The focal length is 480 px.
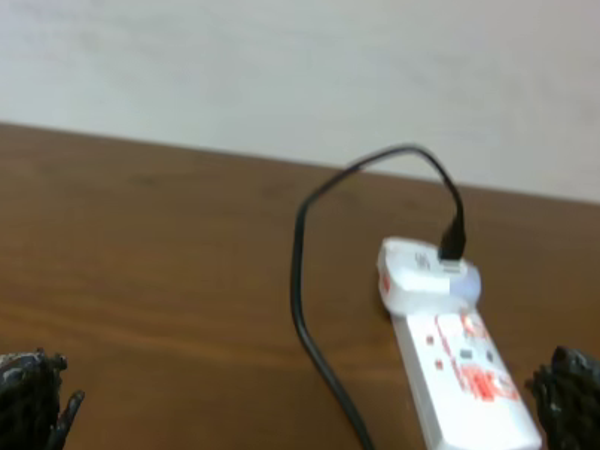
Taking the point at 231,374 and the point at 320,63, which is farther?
the point at 320,63

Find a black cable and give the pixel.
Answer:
(298,312)

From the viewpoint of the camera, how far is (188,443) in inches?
10.35

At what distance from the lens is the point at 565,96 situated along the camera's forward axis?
0.59 metres

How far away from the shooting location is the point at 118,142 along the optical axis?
595 mm

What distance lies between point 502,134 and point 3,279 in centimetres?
56.4

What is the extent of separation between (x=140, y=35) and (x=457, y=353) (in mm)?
473

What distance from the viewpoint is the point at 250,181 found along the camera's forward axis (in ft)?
1.82

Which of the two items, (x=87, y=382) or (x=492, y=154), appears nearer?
(x=87, y=382)

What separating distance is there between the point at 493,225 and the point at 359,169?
173 millimetres

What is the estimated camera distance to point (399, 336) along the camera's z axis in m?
0.35

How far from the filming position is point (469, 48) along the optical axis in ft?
1.83

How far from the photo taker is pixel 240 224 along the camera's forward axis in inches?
18.46

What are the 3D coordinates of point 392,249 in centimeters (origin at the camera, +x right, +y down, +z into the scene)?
(7.2, 1.9, 38.1)

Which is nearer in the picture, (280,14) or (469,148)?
(280,14)

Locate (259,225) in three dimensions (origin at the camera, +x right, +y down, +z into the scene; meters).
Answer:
(-0.039, 0.001, 0.471)

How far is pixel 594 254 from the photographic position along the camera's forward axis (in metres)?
0.52

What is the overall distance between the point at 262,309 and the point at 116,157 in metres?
0.30
